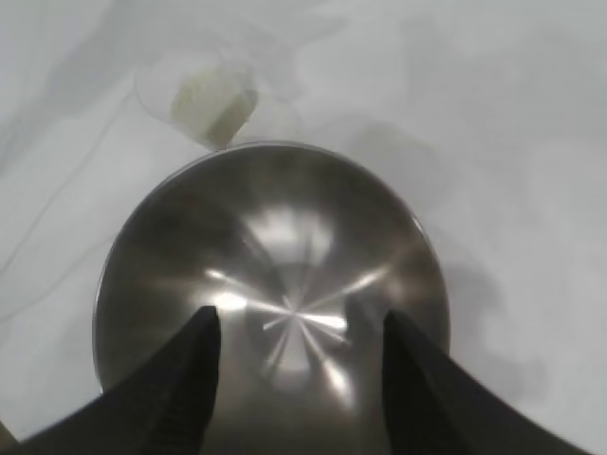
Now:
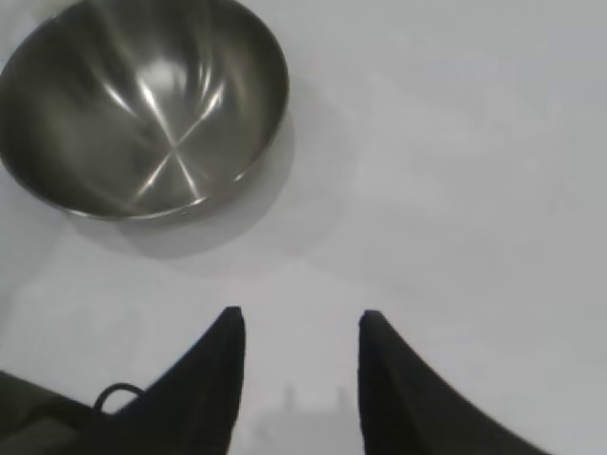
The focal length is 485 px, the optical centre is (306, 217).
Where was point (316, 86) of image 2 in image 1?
[479, 294]
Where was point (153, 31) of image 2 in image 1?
[293, 202]
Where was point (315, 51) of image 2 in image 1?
[491, 237]
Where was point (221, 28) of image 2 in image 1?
[370, 225]
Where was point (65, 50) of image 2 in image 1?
[195, 225]
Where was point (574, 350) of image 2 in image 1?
out of view
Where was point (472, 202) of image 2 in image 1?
out of view
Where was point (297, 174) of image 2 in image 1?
hidden
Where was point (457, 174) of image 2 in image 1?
out of view
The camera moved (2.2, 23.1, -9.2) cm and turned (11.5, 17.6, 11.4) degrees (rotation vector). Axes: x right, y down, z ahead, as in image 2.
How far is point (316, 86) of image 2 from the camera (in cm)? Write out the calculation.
Match in image 1: (479, 294)
Lens distortion: small
Corrected for the turn = (479, 294) rotated by (-11.5, -17.6, -11.4) degrees = (349, 369)
Shift in y = 369 - 86 = 283 px
Pixels from centre = 369 - 217 = 152 px
Depth = (focal length * move down - pixels from centre * move ahead) / shift = (485 * 23.1 - 152 * (-9.2)) / 283 = (11203.5 - (-1398.4)) / 283 = 12601.9 / 283 = 44.5 cm
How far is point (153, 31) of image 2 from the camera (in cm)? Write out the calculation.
Match in image 1: (293, 202)
Lens distortion: small
Corrected for the turn = (293, 202) rotated by (-11.5, -17.6, -11.4) degrees = (144, 321)
Shift in y = 321 - 31 = 290 px
Pixels from centre = 321 - 217 = 104 px
Depth = (focal length * move down - pixels from centre * move ahead) / shift = (485 * 23.1 - 104 * (-9.2)) / 290 = (11203.5 - (-956.8)) / 290 = 12160.3 / 290 = 41.9 cm
